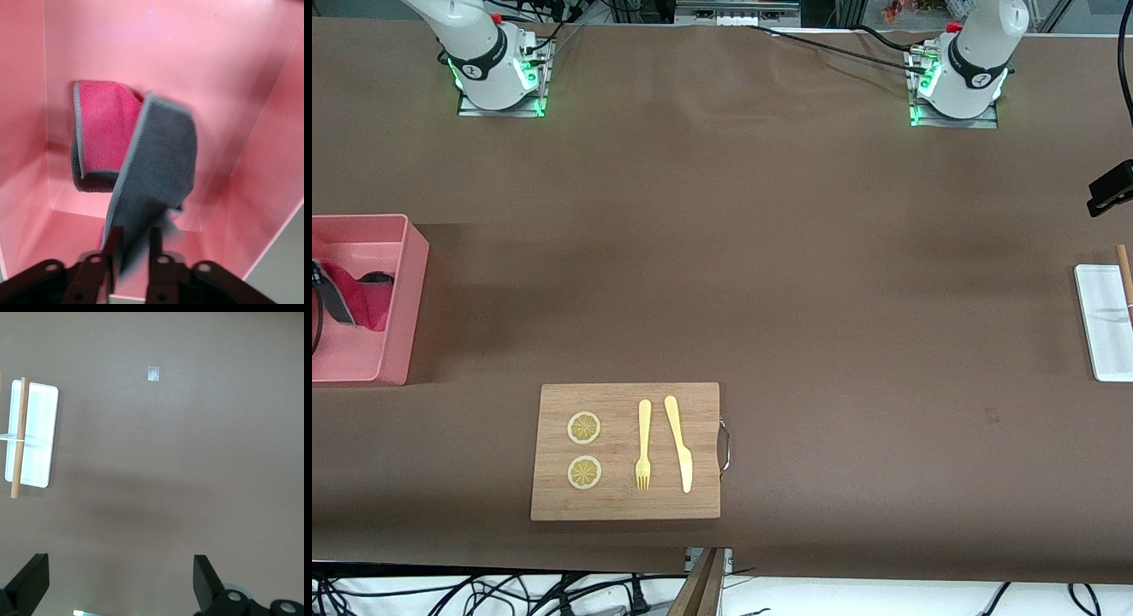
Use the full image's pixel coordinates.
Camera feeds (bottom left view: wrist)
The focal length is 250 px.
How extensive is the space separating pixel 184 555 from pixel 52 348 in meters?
0.58

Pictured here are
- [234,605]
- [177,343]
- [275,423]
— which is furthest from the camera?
[275,423]

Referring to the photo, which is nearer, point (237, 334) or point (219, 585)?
point (219, 585)

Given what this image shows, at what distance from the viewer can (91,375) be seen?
546mm

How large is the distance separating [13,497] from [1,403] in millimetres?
229

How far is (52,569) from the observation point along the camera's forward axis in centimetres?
62.1

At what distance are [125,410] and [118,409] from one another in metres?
0.01

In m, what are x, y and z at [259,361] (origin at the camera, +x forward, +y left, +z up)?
(0.552, -0.236, 0.224)

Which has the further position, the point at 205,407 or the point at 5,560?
the point at 5,560

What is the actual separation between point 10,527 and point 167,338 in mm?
589

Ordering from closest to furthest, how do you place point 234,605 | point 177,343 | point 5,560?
point 234,605 → point 177,343 → point 5,560

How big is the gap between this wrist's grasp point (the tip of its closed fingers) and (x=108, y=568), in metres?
0.52

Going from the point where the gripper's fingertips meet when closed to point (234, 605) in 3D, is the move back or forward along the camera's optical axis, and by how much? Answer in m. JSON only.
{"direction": "back", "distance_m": 0.063}

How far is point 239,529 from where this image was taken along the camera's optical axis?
61.5cm

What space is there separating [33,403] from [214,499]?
0.48 meters

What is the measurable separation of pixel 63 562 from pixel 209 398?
543 mm

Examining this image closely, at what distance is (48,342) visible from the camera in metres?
0.53

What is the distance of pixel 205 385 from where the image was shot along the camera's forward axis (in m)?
0.56

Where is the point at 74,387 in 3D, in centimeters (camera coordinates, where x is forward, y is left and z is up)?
(54.9, 17.5, 17.4)

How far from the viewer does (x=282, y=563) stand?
2.078 ft

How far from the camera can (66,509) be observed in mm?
595

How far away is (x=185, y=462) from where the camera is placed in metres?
0.58

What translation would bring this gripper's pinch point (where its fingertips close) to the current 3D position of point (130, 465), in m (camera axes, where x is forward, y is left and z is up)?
(0.419, 0.031, 0.062)

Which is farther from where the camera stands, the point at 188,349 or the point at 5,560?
the point at 5,560

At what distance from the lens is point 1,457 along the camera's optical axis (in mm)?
569

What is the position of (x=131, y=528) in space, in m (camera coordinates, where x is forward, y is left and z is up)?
(0.608, 0.052, -0.162)

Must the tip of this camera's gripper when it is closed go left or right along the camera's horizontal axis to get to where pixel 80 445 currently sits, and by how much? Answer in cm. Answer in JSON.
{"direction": "left", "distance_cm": 15.0}
